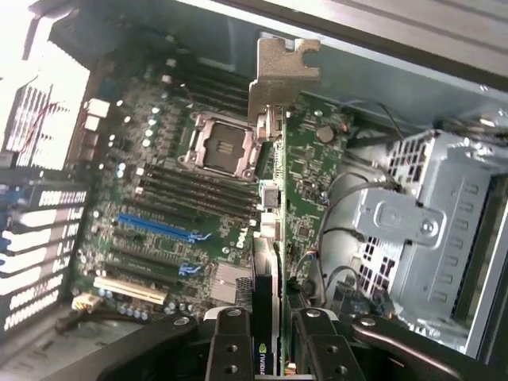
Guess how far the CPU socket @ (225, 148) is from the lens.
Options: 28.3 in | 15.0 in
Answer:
15.0 in
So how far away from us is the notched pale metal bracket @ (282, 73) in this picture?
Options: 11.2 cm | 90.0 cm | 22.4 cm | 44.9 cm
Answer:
11.2 cm
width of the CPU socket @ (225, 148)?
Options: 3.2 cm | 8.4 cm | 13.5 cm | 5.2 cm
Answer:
8.4 cm
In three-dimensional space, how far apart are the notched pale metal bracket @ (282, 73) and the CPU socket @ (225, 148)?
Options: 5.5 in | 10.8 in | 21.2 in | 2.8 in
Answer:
10.8 in
